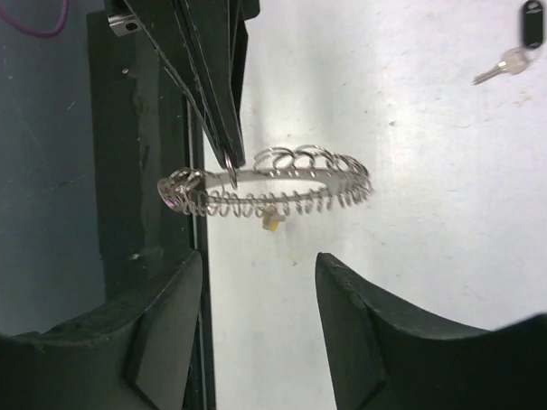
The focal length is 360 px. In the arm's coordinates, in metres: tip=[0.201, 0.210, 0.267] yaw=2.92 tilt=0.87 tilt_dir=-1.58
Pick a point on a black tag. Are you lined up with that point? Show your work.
Black tag: at (538, 15)
Spot straight below the gripper: (316, 225)
Error right in the image ≈ 0.218 m
Error up in the image ≈ 0.213 m
Image right, in the arm's axes = (cos(yaw), sin(yaw)) = (cos(2.92), sin(2.92)) = (-0.976, 0.220)
Image up, in the arm's axes = (-sin(yaw), cos(yaw)) = (-0.220, -0.976)
Move = error right × image right + error up × image up = 0.218 × (-0.976, 0.220) + 0.213 × (-0.220, -0.976) = (-0.260, -0.160) m
Target = tip + move = (0.201, 0.210) + (-0.260, -0.160) = (-0.059, 0.050) m
Distance to move = √((-0.260)² + (-0.160)²) = 0.305 m
Lined up (within 0.02 m)? 0.305 ≥ 0.02, so no
